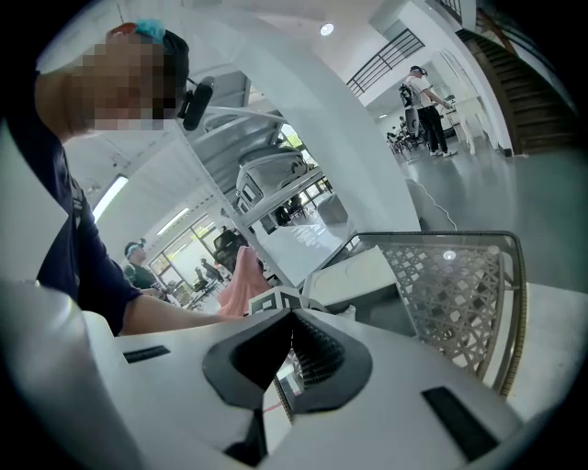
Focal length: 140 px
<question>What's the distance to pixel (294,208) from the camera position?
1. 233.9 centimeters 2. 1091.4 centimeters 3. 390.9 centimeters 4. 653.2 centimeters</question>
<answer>3. 390.9 centimeters</answer>
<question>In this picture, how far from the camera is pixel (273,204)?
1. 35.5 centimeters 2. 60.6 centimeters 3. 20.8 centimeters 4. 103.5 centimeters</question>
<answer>2. 60.6 centimeters</answer>
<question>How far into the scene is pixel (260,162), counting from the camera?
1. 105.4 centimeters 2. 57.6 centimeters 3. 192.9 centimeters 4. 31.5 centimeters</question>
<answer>2. 57.6 centimeters</answer>
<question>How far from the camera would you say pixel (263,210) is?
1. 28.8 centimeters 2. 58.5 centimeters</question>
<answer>2. 58.5 centimeters</answer>
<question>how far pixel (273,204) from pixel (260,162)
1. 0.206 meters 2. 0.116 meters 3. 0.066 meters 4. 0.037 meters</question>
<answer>1. 0.206 meters</answer>
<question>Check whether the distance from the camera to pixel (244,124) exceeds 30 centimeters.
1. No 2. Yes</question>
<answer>2. Yes</answer>
